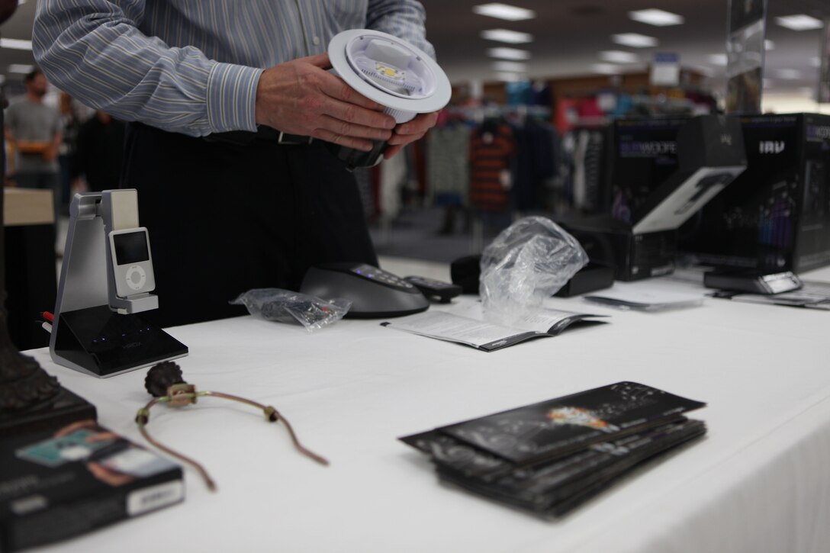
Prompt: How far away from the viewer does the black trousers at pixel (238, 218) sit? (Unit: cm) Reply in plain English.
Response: The black trousers at pixel (238, 218) lies at roughly 175.9 centimeters from the camera.

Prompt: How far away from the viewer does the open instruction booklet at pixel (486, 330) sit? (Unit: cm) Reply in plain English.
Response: The open instruction booklet at pixel (486, 330) lies at roughly 156.2 centimeters from the camera.

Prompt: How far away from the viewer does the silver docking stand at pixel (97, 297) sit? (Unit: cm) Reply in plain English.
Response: The silver docking stand at pixel (97, 297) lies at roughly 139.5 centimeters from the camera.

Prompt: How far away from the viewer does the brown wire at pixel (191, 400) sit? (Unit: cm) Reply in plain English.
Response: The brown wire at pixel (191, 400) lies at roughly 123.2 centimeters from the camera.

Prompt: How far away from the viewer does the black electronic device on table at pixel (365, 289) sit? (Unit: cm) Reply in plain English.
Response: The black electronic device on table at pixel (365, 289) lies at roughly 166.3 centimeters from the camera.

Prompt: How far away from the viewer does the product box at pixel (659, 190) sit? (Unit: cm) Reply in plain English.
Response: The product box at pixel (659, 190) lies at roughly 201.5 centimeters from the camera.

